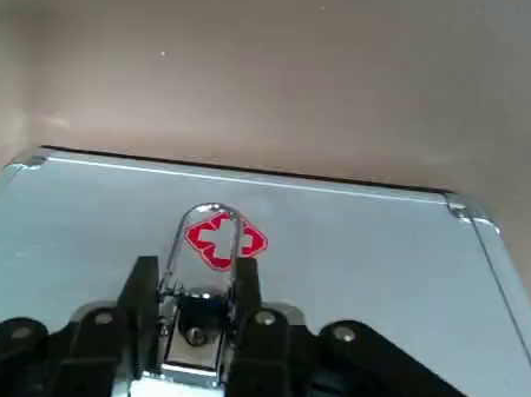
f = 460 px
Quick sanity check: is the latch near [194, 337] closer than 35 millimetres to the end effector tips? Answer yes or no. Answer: Yes
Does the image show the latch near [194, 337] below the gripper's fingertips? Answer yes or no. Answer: Yes
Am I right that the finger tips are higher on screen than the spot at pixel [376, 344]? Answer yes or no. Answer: Yes
